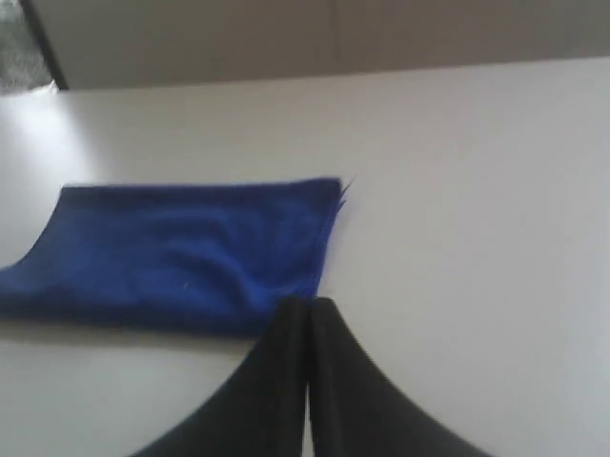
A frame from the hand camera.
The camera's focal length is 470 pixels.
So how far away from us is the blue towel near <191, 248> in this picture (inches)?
about 16.1 in

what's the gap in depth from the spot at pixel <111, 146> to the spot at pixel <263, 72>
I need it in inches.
about 8.5 in

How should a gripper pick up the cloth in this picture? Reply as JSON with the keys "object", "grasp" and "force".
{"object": "blue cloth", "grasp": "pinch an edge or corner and lift slowly", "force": "gentle"}

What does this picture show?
A dark blue cloth lies on a pale, smooth surface, with a dark, blurry pointed shape in the foreground at the bottom.

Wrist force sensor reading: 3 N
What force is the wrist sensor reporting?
The wrist sensor is reporting a force of 3 N.

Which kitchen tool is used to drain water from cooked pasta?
A colander

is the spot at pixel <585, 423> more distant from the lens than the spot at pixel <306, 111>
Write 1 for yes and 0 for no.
0

